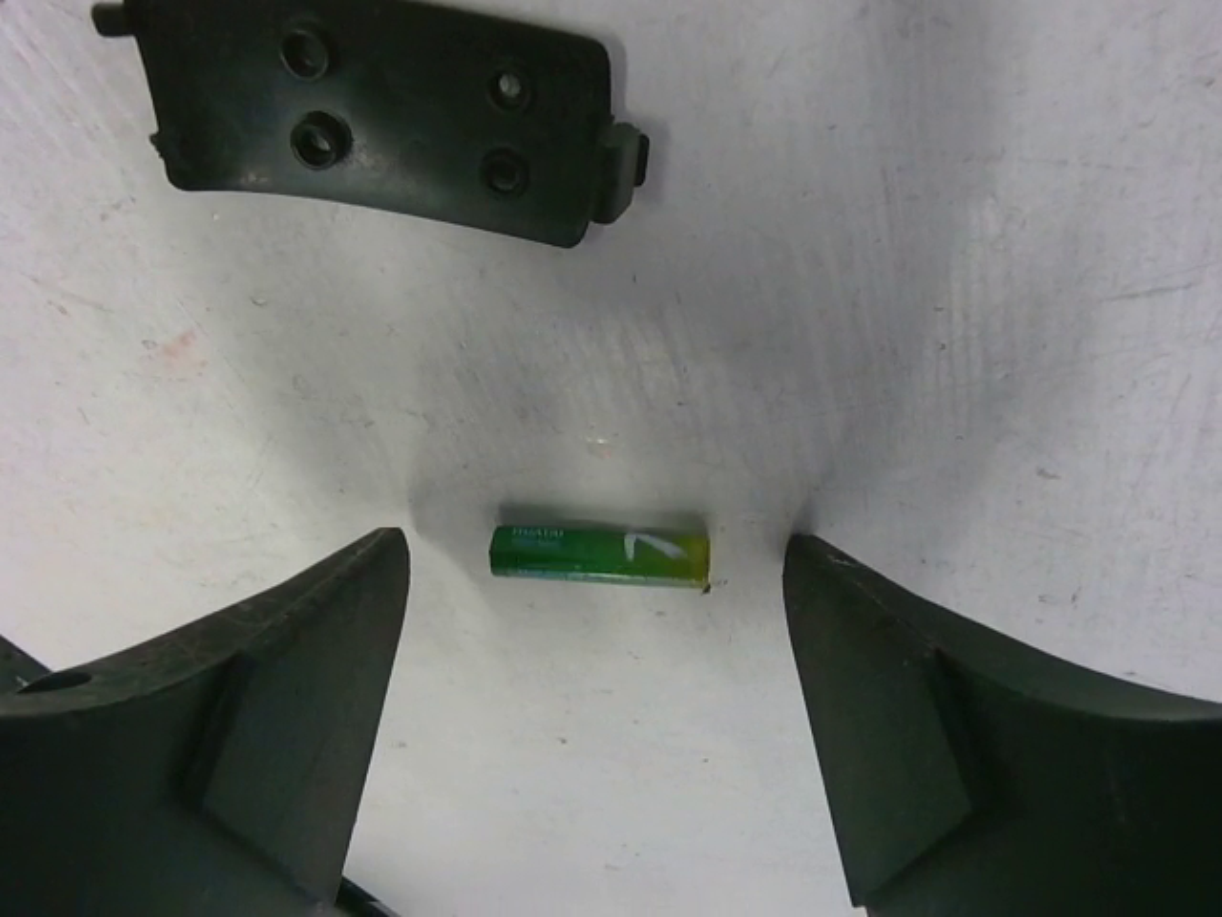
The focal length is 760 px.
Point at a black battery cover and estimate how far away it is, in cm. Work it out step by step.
Pixel: (382, 115)
Edge pixels: (145, 72), (647, 148)
Size in the image = sqrt((647 - 145)**2 + (148 - 72)**2) = 508 px
Actual size ~ 6.2 cm
Depth = focal length * actual size / size in the image = 760 * 6.2 / 508 = 9.3 cm
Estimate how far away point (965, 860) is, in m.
0.076
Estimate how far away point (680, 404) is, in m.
0.127
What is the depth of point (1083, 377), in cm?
11.5
